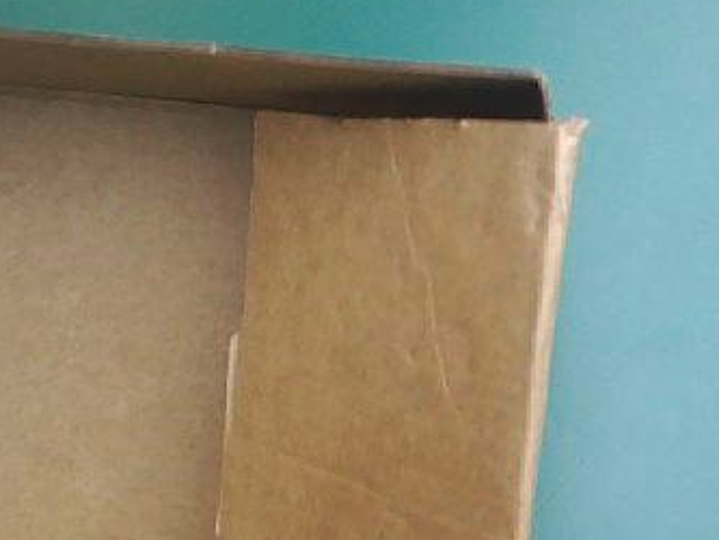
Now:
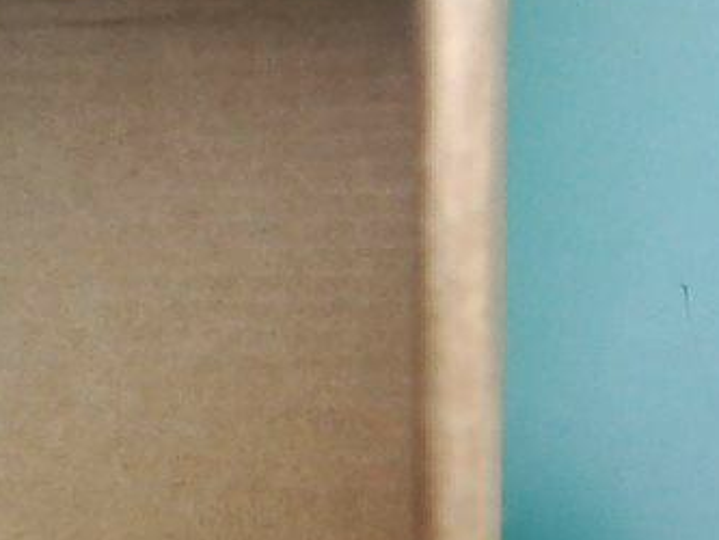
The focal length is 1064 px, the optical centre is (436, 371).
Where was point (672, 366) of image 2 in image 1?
out of view
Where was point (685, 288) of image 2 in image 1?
out of view
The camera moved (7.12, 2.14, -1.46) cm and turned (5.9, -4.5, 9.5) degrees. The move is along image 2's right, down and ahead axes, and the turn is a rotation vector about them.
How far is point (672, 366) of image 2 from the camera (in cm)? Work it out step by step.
Match in image 1: out of view, so can't triangulate
Depth by eye ≈ 36.1 cm
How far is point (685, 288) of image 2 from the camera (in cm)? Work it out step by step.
Match in image 1: out of view, so can't triangulate
Depth by eye ≈ 37.0 cm
